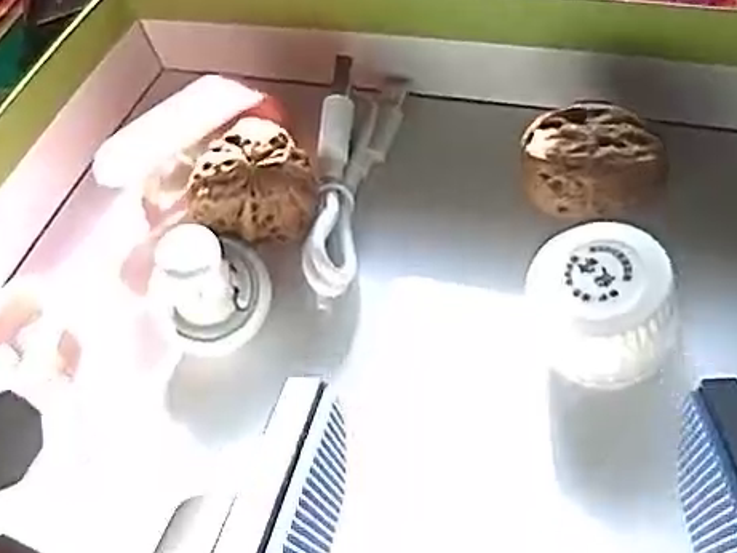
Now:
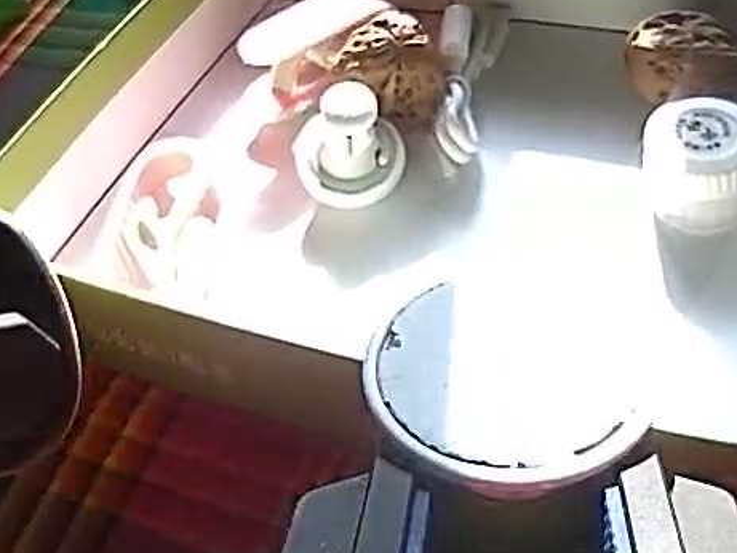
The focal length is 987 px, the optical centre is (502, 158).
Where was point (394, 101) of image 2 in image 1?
[254, 228]
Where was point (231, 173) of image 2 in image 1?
[92, 311]
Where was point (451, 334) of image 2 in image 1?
out of view
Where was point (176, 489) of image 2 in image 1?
out of view
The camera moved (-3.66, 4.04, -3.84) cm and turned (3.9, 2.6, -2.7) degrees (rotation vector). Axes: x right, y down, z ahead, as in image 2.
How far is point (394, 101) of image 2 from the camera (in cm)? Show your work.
Same point in image 1: (254, 228)
Lens distortion: small
Without the rotation = (254, 228) rotated by (-3.9, -2.6, 2.7) degrees = (199, 284)
Shift in x = 199 − 394 = -195 px
Pixels from centre = 199 − 502 = -303 px
Depth = (focal length × move right − pixels from centre × move ahead) / shift = (987 × (-3.66) − (-303) × (-3.84)) / (-195) = (-3612.42 − 1163.52) / (-195) = -4775.94 / (-195) = 24.5 cm
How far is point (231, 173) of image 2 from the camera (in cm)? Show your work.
Same point in image 1: (92, 311)
Lens distortion: too large to triangulate
Estimated depth ≈ 25.4 cm
